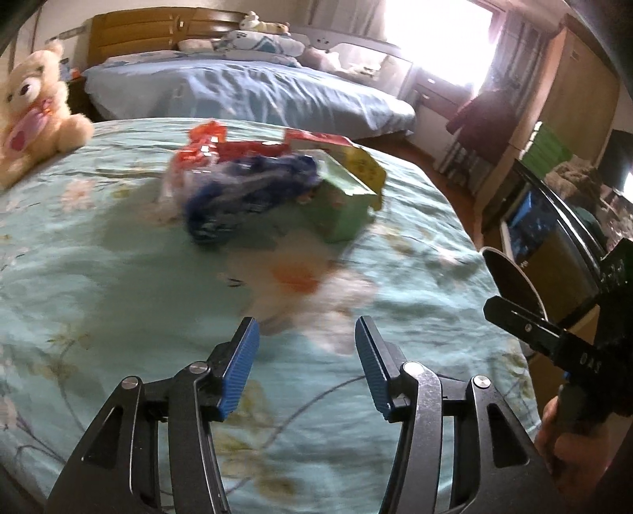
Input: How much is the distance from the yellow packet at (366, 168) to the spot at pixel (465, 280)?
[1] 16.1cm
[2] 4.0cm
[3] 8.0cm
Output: 1
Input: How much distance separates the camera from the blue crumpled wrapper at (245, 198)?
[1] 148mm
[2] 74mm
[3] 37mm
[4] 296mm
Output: 1
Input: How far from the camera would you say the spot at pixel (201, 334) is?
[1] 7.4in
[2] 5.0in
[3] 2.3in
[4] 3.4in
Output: 2
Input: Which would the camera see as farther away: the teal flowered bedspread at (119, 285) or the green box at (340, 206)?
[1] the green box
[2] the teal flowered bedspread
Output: 1
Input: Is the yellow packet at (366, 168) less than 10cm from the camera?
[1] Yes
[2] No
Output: 2
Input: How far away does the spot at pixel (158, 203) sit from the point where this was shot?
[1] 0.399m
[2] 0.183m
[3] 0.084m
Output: 2
